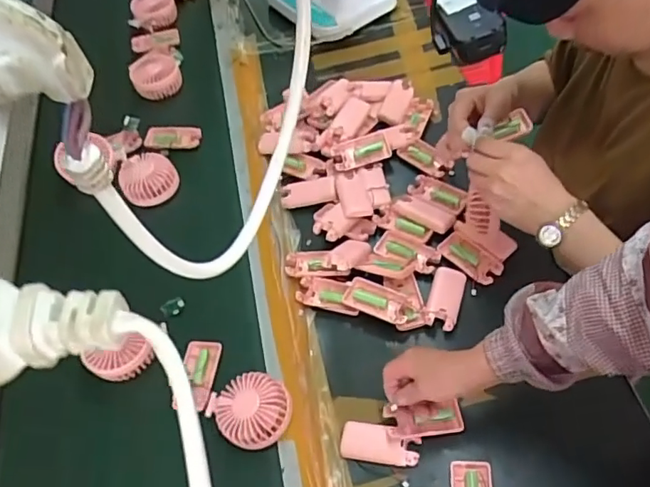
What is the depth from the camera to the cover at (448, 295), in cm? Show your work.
Edge pixels: (459, 271), (443, 331)
Real size across the line of sight: about 8.5 cm
Size in the image = sqrt((459 - 443)^2 + (331 - 271)^2) = 62 px
Focal length: about 540 px
Distance = focal length * real size / size in the image = 540 * 8.5 / 62 = 74.0 cm
